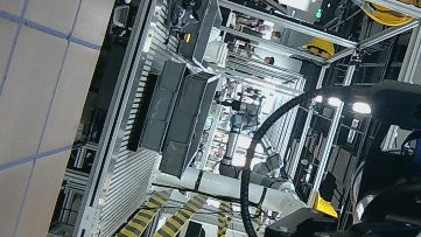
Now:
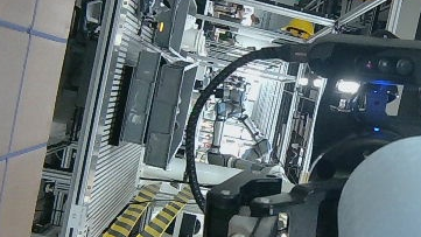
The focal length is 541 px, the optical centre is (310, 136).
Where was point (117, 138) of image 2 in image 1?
[135, 144]
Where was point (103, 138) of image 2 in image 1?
[122, 143]
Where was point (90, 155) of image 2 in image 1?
[108, 159]
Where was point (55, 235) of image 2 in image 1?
[62, 233]
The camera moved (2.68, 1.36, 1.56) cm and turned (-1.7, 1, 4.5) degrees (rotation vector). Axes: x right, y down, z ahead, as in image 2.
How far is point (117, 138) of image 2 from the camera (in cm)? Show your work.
Same point in image 1: (135, 144)
Lens distortion: small
Without the rotation = (135, 144) rotated by (1.7, -1, -4.5) degrees = (125, 142)
Parallax in x = 125 - 117 = 8 px, too small to triangulate
Estimated depth ≈ 202.2 cm
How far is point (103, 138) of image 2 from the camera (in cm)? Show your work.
Same point in image 1: (122, 143)
Lens distortion: small
Without the rotation = (122, 143) rotated by (1.7, -1, -4.5) degrees = (112, 142)
Parallax in x = 112 - 103 = 9 px, too small to triangulate
Estimated depth ≈ 192.2 cm
